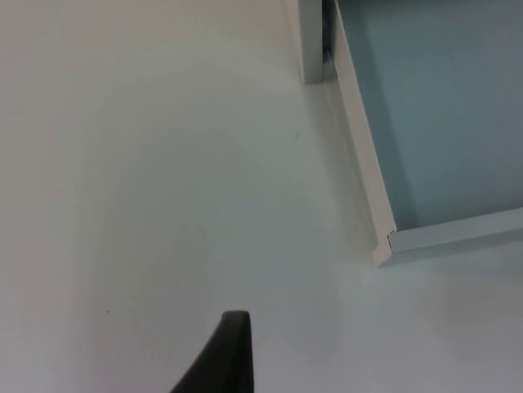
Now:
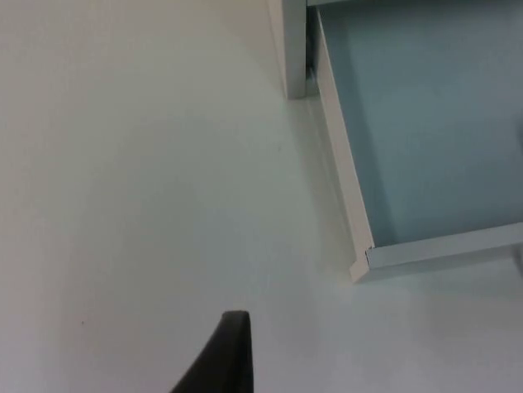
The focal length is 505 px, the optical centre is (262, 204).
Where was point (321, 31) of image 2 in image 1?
[338, 11]
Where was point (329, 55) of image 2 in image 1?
[346, 37]
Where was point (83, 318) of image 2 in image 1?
[109, 306]
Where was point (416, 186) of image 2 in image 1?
[438, 168]
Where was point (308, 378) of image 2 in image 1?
[332, 363]
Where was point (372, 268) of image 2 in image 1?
[394, 252]
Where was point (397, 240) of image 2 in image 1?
[419, 223]
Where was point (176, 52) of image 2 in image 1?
[192, 40]
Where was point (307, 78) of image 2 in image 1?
[324, 61]
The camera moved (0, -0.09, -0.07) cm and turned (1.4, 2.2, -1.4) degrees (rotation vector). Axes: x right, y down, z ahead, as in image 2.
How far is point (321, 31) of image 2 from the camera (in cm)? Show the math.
In image 1: (338, 11)
Lens distortion: small
With the camera's turn undone = (338, 11) rotated by (-1.4, -2.2, 1.4) degrees = (322, 28)
Shift in y = 28 - 31 = -3 px, too small to triangulate
Estimated depth ≈ 33.9 cm
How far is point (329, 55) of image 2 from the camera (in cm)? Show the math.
In image 1: (346, 37)
Lens distortion: small
With the camera's turn undone = (346, 37) rotated by (-1.4, -2.2, 1.4) degrees = (329, 53)
Shift in y = 53 - 55 = -2 px, too small to triangulate
Estimated depth ≈ 34.7 cm
